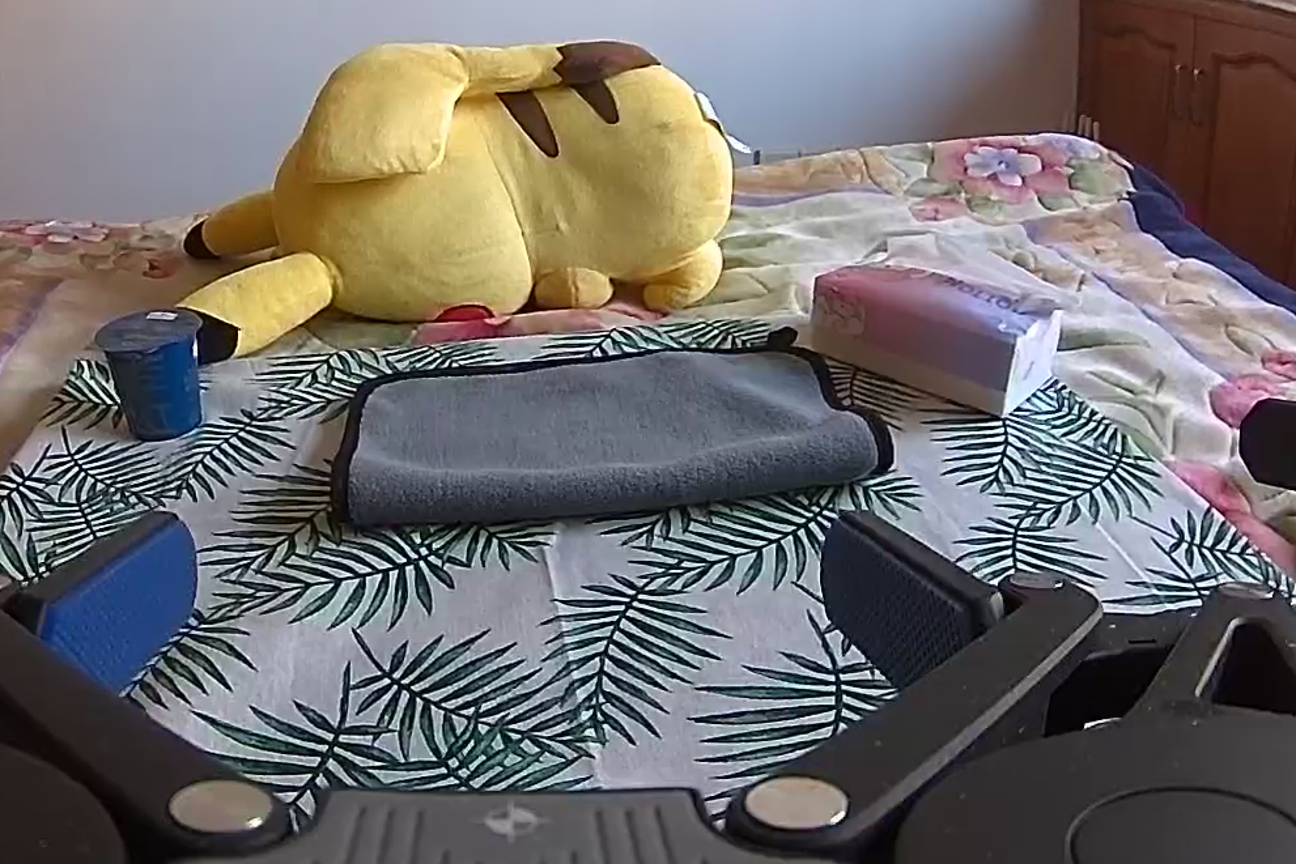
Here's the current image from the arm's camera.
right or left: where does the palm-leaf cloth at pixel x=377, y=633 have to go to get to the blue cup?

left

Is the yellow plush toy closer to the camera or farther from it than the palm-leaf cloth at pixel x=377, y=633?

farther

For the yellow plush toy to end up at the blue cup, does it shift right or left?

left

